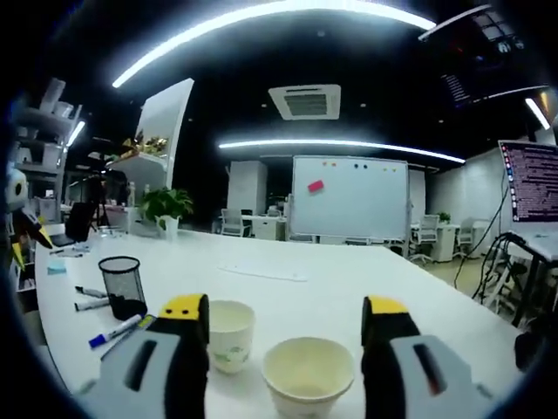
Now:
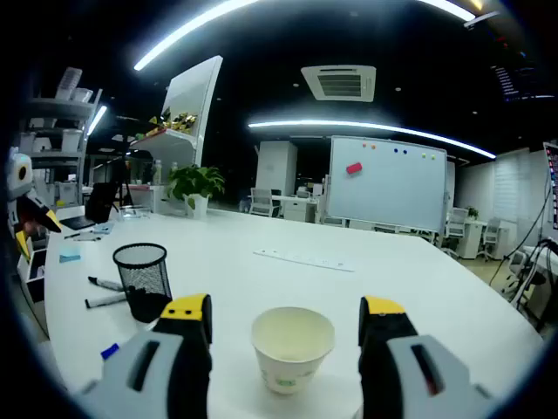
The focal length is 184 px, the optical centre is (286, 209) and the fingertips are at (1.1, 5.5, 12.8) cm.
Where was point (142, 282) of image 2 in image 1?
[121, 290]
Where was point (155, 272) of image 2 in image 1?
[132, 282]
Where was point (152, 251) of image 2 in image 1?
[131, 263]
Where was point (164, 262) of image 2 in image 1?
[138, 274]
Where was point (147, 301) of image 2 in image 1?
[128, 306]
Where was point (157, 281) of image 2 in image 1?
[134, 290]
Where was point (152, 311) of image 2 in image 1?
[130, 313]
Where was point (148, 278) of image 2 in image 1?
[126, 287]
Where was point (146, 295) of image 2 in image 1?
[126, 301]
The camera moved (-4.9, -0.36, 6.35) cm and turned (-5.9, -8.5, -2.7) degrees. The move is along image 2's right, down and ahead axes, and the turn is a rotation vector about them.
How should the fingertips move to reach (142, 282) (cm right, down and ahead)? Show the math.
Same point in image 1: (121, 290)
Lens distortion: too large to triangulate
Depth ~ 16.4 cm
Right of the camera ~ -18.1 cm
Down from the camera ~ 9.1 cm
Offset = (right, down, depth) - fingertips = (-18.1, 9.1, 16.4) - (1.1, 5.5, 12.8) = (-19.2, 3.6, 3.6) cm
If I closed now, would that point be between the fingertips? no
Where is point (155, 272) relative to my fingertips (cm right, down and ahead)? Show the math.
Same point in image 1: (132, 282)
Lens distortion: too large to triangulate
Depth ~ 18.2 cm
Right of the camera ~ -16.9 cm
Down from the camera ~ 8.1 cm
Offset = (right, down, depth) - fingertips = (-16.9, 8.1, 18.2) - (1.1, 5.5, 12.8) = (-18.0, 2.6, 5.4) cm
If I closed now, would that point be between the fingertips? no
